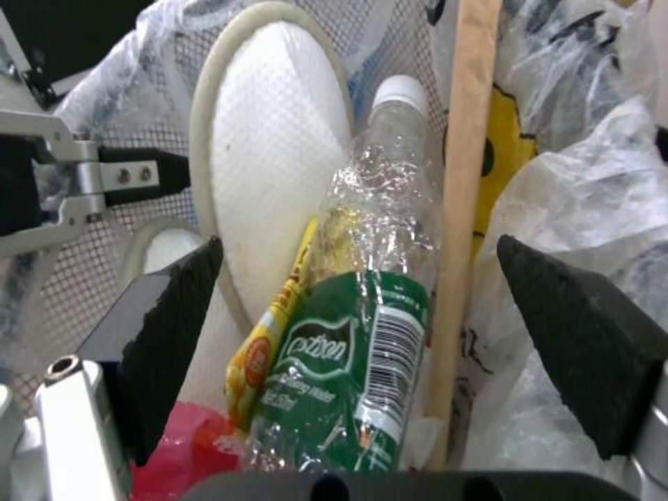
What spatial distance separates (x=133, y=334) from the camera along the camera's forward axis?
7.5cm

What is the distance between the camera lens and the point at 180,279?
0.094 m

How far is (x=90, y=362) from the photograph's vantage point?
69mm
